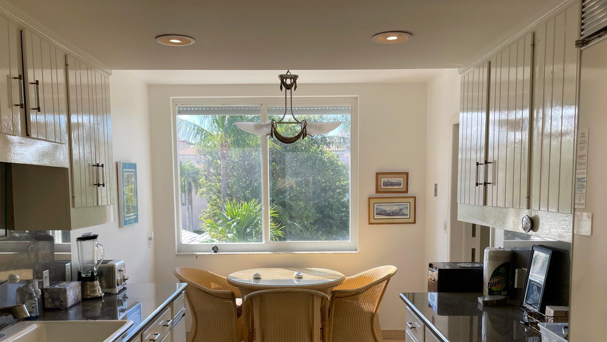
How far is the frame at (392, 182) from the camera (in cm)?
551.5
